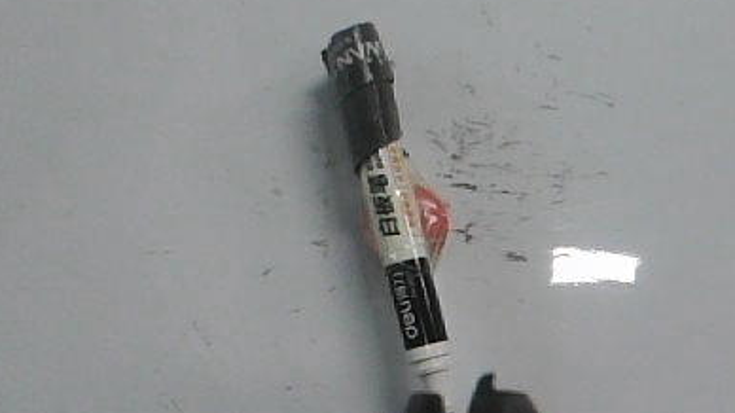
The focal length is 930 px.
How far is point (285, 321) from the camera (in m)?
0.32
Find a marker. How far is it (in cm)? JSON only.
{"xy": [355, 61], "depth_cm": 30.1}
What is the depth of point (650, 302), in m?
0.33
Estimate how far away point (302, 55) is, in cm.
33.0
